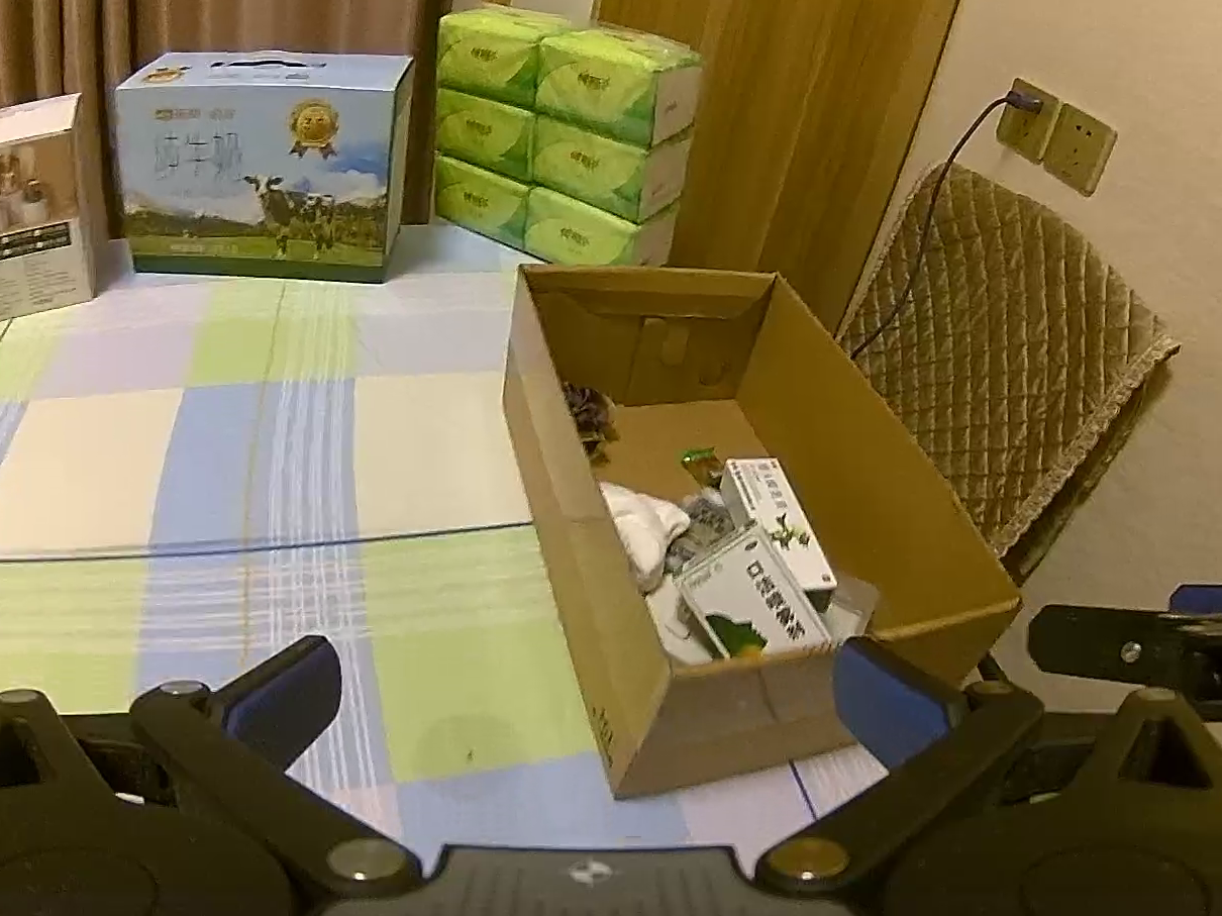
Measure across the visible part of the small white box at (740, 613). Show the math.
Actual size: about 5.6 cm
Edge pixels: (705, 636), (793, 581)
Size in pixels = sqrt((793 - 705)^2 + (636 - 581)^2) = 104 px
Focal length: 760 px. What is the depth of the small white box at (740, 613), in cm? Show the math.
Depth = focal length * actual size / size in pixels = 760 * 5.6 / 104 = 40.9 cm
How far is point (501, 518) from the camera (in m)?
0.512
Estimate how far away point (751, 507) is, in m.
0.483
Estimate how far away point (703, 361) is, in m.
0.612
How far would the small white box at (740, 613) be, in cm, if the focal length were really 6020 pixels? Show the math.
Depth = focal length * actual size / size in pixels = 6020 * 5.6 / 104 = 324.2 cm
